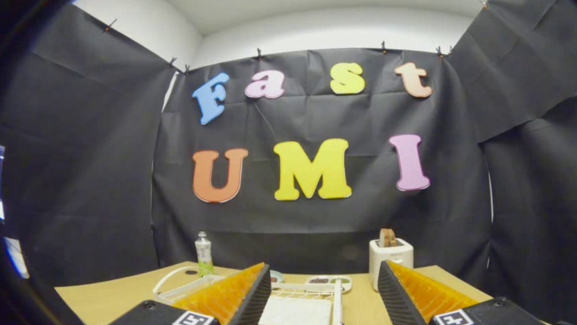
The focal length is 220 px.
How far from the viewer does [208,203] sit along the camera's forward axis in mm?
1052

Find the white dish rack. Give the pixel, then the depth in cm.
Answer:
(309, 314), 41.2 cm

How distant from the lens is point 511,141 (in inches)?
22.85

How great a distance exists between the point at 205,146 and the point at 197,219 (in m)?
0.435

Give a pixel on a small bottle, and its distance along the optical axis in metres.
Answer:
(204, 255), 0.711 metres

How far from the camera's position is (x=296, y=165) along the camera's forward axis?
3.387ft

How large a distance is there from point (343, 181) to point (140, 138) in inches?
45.08

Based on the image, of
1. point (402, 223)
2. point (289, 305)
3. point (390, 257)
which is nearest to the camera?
point (289, 305)

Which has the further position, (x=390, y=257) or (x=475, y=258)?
(x=475, y=258)

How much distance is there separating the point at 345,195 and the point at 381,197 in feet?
0.536

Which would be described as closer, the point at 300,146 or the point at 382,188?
the point at 382,188

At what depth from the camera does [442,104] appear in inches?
37.01

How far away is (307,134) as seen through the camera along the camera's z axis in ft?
3.516

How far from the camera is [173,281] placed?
63.0cm

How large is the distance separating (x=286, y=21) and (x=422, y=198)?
1.821 meters

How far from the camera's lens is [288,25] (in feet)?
4.860

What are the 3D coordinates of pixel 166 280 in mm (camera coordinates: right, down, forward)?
(-489, 481, 629)

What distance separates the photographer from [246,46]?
1.496m

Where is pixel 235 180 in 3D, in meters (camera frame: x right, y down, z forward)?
(-0.257, 0.096, 1.060)
